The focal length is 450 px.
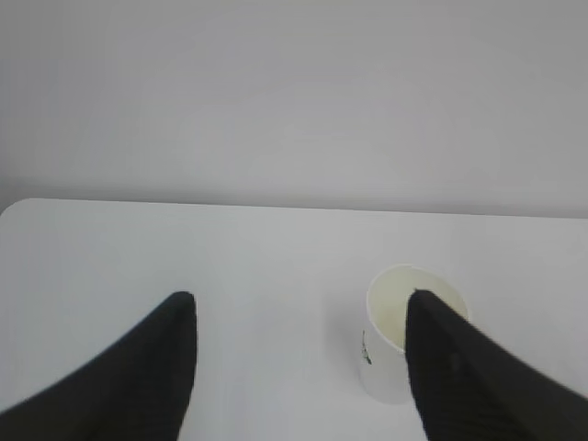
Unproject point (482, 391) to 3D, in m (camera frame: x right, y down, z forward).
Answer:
(0.031, 0.031, 0.076)

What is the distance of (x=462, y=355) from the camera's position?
85 millimetres

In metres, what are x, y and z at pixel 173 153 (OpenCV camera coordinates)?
(-0.149, -0.064, 0.559)

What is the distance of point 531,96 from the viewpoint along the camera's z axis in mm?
497

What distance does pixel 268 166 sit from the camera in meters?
0.573

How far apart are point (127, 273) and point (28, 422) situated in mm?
460

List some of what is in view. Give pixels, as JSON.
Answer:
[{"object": "paper cup", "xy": [399, 344]}]

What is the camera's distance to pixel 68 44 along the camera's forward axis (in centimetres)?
45.5

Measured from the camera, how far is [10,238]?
20.65 inches

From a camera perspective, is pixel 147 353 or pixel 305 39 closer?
pixel 147 353

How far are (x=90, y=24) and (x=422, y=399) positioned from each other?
1.513ft

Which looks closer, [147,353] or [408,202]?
[147,353]

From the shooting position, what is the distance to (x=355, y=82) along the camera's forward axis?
0.484 m

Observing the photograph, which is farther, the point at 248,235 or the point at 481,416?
the point at 248,235

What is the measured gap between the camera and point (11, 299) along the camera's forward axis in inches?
18.30

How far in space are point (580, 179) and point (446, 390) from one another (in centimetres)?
60.4

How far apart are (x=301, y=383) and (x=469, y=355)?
0.365 m

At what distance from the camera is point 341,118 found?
0.519 metres
